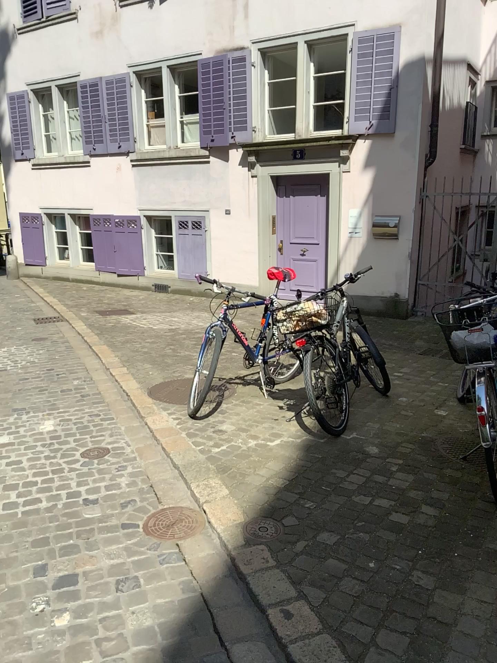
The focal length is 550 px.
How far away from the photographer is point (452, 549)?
2.41 meters

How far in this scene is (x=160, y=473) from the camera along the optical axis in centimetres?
312

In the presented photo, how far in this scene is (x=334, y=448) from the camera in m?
3.43

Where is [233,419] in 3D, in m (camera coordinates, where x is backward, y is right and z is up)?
(-3.83, -0.11, -0.62)

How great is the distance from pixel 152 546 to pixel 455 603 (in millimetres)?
1261

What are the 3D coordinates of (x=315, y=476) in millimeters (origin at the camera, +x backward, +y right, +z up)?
(-3029, 362, -804)

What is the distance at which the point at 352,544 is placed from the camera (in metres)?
2.41

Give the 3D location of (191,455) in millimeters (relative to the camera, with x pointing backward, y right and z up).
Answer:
(-3299, -345, -752)

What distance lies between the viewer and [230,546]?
243cm

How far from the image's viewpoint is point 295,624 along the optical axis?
1.93 m

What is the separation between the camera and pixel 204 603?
210 centimetres

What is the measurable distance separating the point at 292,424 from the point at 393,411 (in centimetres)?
89

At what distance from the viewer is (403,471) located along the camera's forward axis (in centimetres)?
314

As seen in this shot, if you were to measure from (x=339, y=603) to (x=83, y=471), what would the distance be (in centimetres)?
174

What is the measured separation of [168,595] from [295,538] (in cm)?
60

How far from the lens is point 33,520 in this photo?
8.79ft
